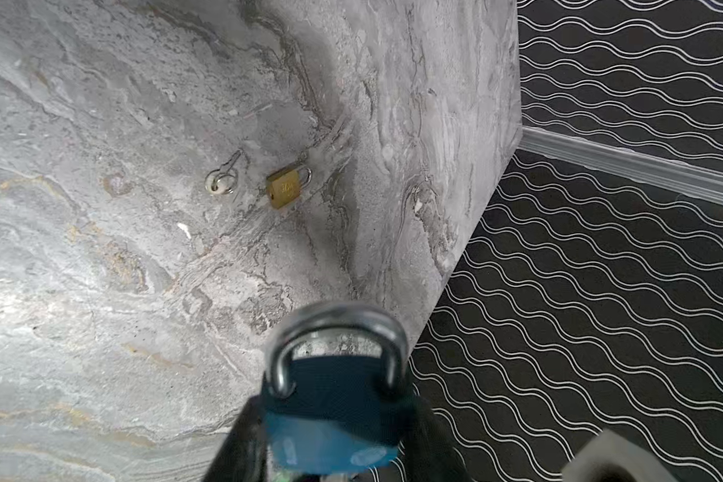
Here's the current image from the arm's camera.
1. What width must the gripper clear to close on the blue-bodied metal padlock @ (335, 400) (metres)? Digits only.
0.036
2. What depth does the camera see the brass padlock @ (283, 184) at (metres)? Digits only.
0.266
